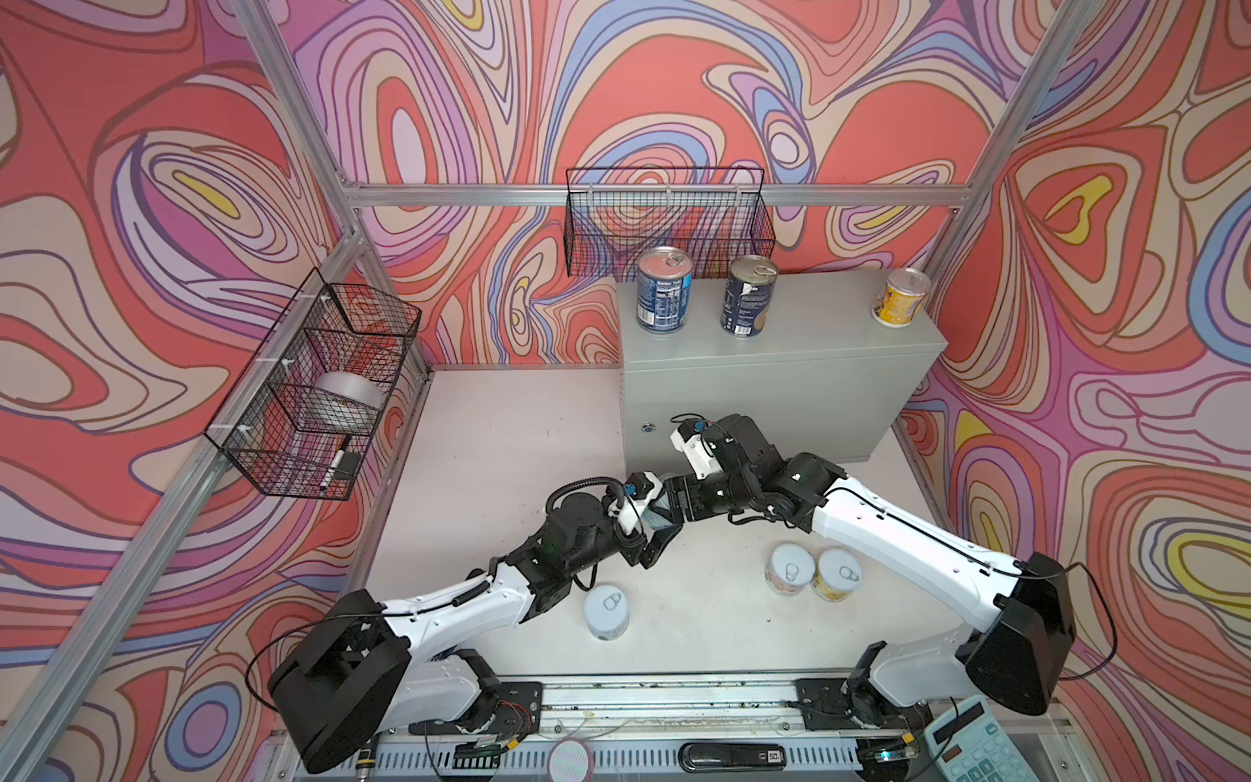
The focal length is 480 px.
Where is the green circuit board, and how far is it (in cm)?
(475, 754), 71.4 cm
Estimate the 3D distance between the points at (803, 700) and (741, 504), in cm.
36.6
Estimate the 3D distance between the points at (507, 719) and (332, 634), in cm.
40.3
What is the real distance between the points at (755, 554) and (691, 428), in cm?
35.2
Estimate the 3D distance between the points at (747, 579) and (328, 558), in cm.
77.4
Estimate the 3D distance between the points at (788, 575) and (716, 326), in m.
0.45
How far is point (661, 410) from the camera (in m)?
0.93
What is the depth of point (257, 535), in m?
0.72
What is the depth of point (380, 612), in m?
0.46
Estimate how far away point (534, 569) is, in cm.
62.1
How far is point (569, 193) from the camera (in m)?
0.90
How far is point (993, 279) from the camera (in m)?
0.87
